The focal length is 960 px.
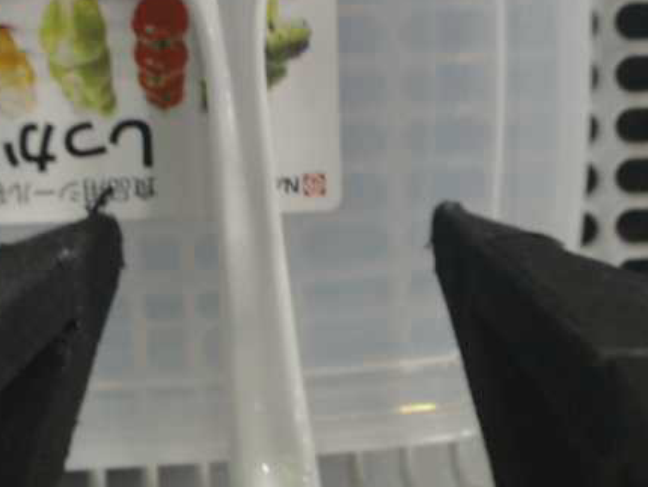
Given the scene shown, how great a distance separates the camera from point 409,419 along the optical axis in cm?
19.5

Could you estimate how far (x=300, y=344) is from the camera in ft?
0.624

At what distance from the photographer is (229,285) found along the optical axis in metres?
0.178

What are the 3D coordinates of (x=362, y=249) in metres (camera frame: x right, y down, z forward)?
(0.007, 0.001, 0.187)

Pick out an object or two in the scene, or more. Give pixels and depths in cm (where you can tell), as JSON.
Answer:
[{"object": "clear labelled container", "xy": [437, 32]}, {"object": "white chinese spoon", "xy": [235, 62], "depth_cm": 17.4}]

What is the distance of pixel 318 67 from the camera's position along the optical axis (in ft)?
0.589

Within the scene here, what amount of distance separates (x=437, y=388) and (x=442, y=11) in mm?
74

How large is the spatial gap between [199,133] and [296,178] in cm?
2.0

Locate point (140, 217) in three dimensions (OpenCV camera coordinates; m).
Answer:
(-0.035, -0.005, 0.182)

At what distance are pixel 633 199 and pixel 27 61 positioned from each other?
0.571ft

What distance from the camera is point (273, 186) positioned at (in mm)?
182

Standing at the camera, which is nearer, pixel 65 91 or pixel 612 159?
pixel 65 91

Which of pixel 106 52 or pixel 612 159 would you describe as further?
pixel 612 159

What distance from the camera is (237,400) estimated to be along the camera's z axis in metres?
0.180

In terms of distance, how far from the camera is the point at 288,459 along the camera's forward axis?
182 millimetres

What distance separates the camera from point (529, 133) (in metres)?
0.185
